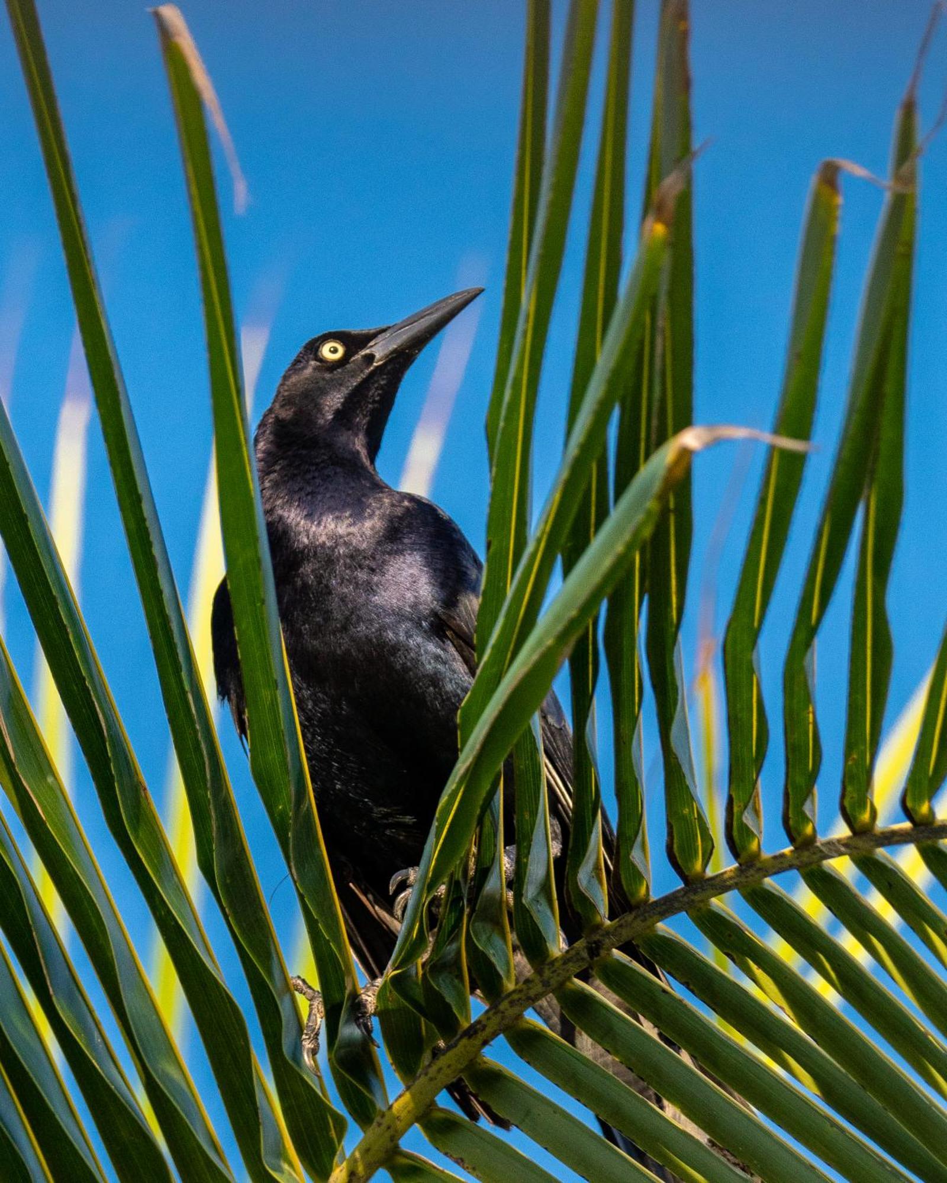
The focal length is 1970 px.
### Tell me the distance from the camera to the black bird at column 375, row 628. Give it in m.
about 0.600 meters

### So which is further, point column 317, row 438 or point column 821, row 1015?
point column 317, row 438

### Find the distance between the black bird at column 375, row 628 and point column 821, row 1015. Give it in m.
about 0.256 meters

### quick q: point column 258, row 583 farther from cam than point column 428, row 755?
nope

